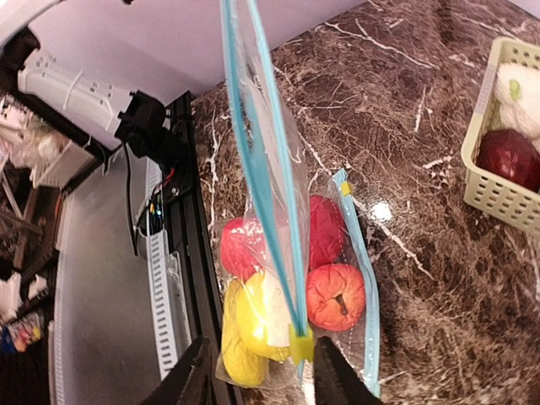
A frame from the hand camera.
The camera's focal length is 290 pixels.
how much further forward from the fingertips to the dark red vegetable
(in m) Digits only.
0.131
Given the wrist camera frame, should the end effector be moved up or down to point directly at the dark red vegetable?
up
L/R offset to the dark red vegetable from the tips? (in m) Digits only. Positive means right.
+0.220
